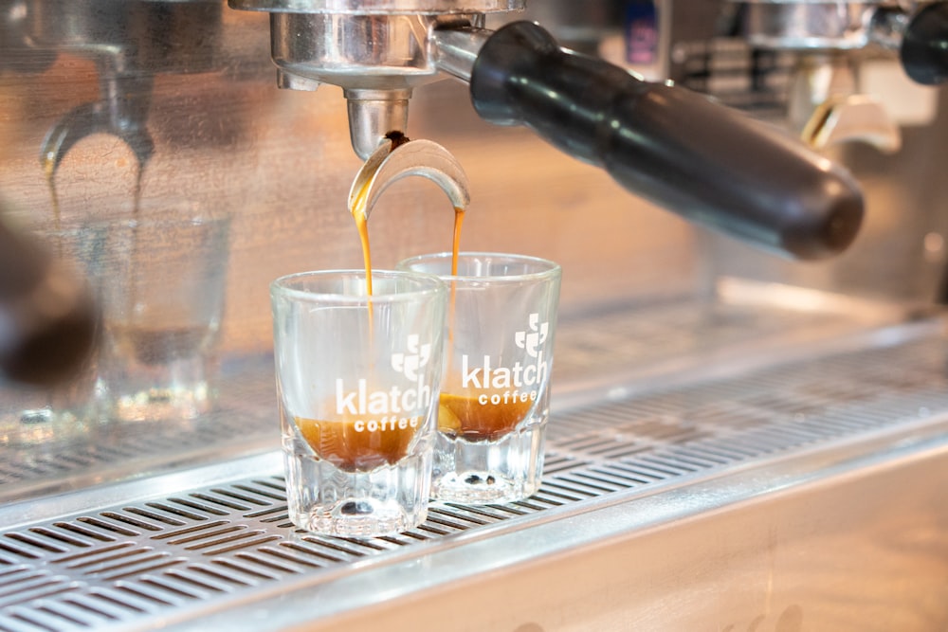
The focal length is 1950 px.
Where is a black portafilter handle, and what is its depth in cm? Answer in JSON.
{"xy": [669, 144], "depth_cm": 50.3}
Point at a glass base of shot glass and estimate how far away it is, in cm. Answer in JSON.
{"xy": [355, 495], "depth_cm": 58.9}
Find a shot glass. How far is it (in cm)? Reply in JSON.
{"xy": [357, 397], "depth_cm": 56.9}
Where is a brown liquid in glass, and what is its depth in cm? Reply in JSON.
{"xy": [355, 443], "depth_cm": 57.3}
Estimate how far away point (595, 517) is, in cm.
60.7
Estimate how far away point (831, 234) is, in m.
0.481
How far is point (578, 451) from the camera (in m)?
0.689
